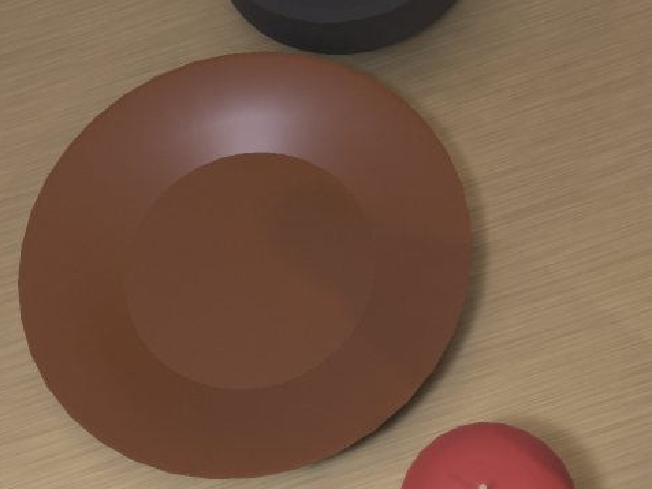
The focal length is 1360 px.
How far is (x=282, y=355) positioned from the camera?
1.840ft

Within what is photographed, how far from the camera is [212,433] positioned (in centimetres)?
54.3

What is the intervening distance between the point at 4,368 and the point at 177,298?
0.080 m

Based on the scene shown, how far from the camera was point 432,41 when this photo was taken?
61.3 centimetres

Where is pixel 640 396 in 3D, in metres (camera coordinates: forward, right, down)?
(0.536, 0.124, 0.060)

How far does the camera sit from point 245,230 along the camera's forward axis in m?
0.586

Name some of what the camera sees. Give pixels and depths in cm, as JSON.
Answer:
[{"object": "plate", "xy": [245, 265], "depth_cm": 57.9}]

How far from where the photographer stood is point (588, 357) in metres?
0.545

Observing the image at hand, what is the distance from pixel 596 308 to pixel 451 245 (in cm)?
6.4

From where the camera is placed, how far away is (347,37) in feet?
1.967

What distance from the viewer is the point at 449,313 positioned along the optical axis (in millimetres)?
540

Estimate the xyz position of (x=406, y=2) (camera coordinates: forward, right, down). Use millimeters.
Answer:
(586, 35, -105)

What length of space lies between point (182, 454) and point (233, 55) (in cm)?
17.9

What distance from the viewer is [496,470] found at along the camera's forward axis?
0.473 metres
